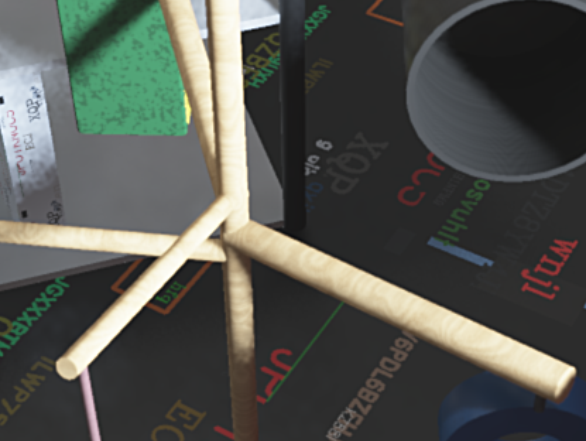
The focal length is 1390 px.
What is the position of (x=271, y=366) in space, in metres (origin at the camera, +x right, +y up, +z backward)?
(-0.015, -0.101, -0.964)

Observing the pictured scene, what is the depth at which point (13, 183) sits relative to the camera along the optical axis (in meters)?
0.997

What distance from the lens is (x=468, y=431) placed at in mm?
515

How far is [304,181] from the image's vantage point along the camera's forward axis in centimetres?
102.5

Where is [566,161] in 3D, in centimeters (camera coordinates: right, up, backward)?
(11.2, 2.4, -57.3)

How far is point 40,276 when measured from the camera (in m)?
1.018

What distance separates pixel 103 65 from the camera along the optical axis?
66.1 cm

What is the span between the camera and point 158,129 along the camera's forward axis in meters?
0.688

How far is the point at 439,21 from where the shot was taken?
53.4 cm

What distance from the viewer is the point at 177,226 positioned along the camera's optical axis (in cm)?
105.2

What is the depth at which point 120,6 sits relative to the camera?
635 millimetres

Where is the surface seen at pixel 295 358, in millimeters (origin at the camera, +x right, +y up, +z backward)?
(2, -96, -969)
